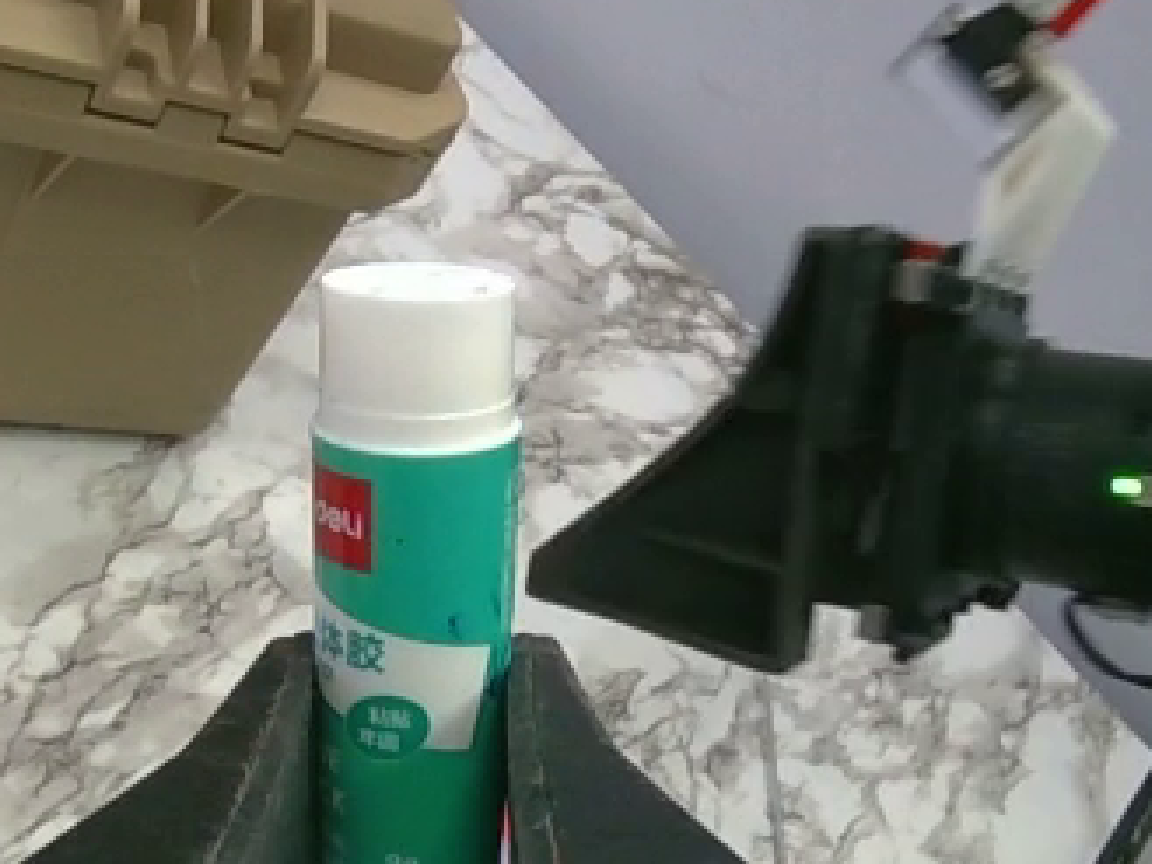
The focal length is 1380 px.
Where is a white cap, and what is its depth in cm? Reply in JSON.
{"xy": [418, 337], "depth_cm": 11.5}
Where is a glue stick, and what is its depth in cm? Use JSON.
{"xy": [418, 428], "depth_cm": 11.7}
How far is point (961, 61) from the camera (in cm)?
32.1
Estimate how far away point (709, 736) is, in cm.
59.9
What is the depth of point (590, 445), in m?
0.690
